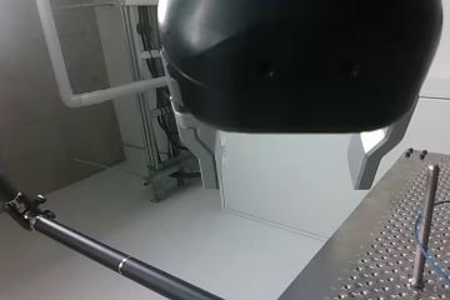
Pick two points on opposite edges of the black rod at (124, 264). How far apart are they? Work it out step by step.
Actual size ≈ 2.9 cm
Edge pixels: (120, 274), (128, 256)
Apparent size = √((128 - 120)² + (274 - 256)²) = 20 px
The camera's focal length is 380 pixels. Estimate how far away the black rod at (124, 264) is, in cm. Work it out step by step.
Distance = focal length × actual size / apparent size = 380 × 2.9 / 20 = 55.1 cm
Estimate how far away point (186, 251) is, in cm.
171.5
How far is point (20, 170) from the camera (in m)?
2.297
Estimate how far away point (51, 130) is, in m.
2.403
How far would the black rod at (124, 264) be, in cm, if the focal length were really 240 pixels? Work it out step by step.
Distance = focal length × actual size / apparent size = 240 × 2.9 / 20 = 34.8 cm
